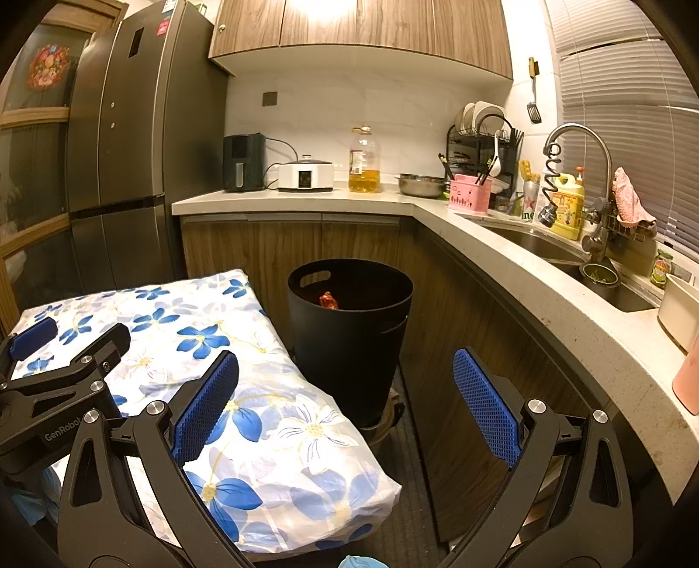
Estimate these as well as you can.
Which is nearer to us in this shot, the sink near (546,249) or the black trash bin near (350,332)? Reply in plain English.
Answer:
The black trash bin is closer.
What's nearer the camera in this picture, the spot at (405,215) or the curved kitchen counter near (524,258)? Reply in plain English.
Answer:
The curved kitchen counter near (524,258) is in front.
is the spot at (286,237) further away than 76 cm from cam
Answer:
Yes.
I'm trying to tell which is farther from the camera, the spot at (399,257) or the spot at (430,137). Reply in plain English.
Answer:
The spot at (430,137) is farther.
